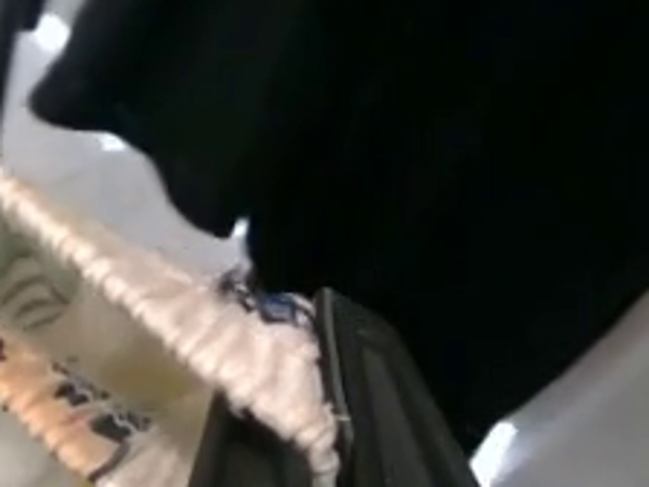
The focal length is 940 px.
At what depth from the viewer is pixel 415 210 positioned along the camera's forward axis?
48.8 centimetres

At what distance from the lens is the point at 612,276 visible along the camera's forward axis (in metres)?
0.508

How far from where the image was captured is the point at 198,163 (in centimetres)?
46.9

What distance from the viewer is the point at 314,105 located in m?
0.451

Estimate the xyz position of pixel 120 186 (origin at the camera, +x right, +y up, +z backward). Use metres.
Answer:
(-0.276, 0.075, -1.249)

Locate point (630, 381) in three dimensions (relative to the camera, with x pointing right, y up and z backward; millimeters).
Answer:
(306, -141, -971)

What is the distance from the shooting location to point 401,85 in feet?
1.485

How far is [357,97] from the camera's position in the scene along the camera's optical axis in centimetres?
45.5

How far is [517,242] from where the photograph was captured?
0.502m

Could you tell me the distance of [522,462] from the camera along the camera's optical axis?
3.500 feet

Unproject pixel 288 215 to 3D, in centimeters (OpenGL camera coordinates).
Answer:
(-2.1, 1.4, -50.4)

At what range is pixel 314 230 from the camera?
510 mm
